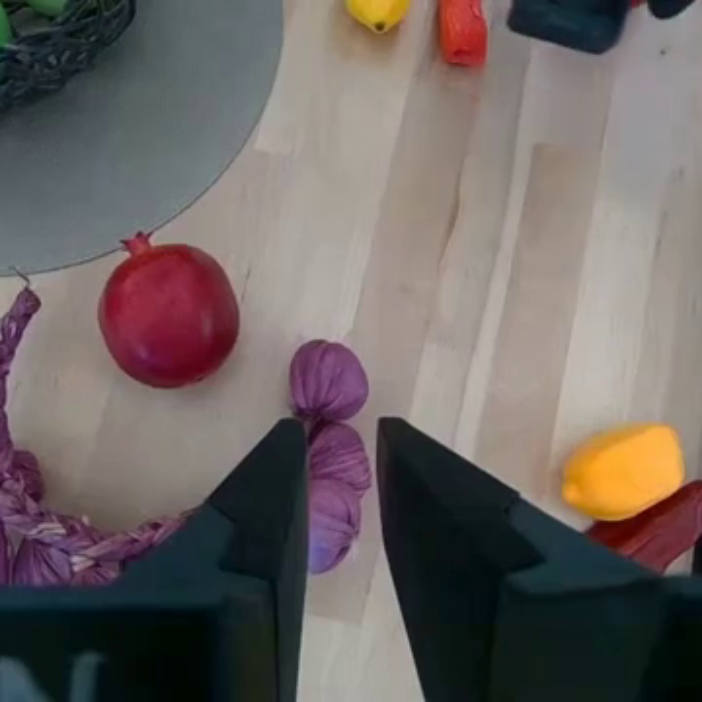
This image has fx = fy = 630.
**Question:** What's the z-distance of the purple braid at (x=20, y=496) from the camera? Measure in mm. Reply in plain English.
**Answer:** The purple braid at (x=20, y=496) has a depth from the camera of 336 millimeters.

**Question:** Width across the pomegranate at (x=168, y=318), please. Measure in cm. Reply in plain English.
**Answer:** Edge to edge, the pomegranate at (x=168, y=318) spans 7.9 centimeters.

